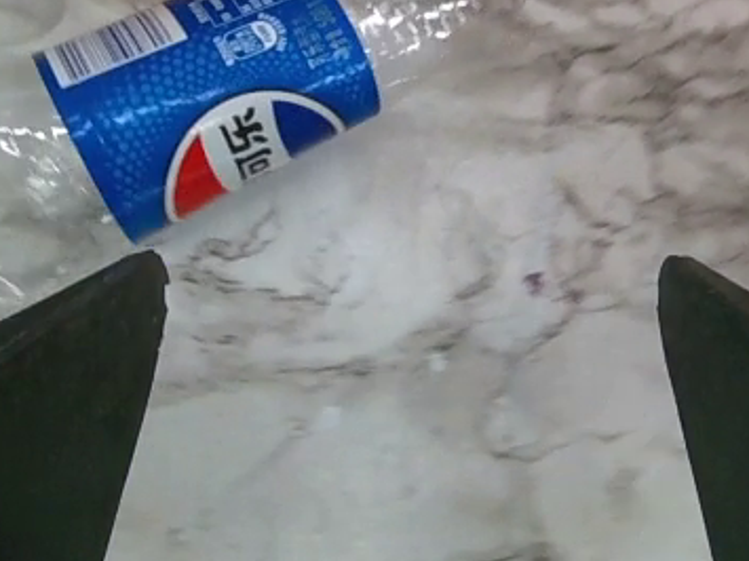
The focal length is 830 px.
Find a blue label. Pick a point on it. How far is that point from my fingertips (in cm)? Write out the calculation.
Where the fingertips would meet: pixel (410, 275), depth ≈ 14.9 cm
Blue label: pixel (195, 95), depth ≈ 20.7 cm
Ahead = object depth − fingertip depth = 20.7 − 14.9 = 5.8 cm
Right of the fingertips ≈ -5.6 cm
Down from the fingertips ≈ -3.8 cm
Total distance = √(ahead² + right² + down²) = √(5.8² + (-5.6)² + (-3.8)²) = 8.9 cm
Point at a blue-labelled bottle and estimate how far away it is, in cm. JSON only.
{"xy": [26, 171], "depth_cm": 24.5}
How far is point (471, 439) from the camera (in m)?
0.288
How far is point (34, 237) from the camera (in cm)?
24.4
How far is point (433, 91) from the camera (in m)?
0.293
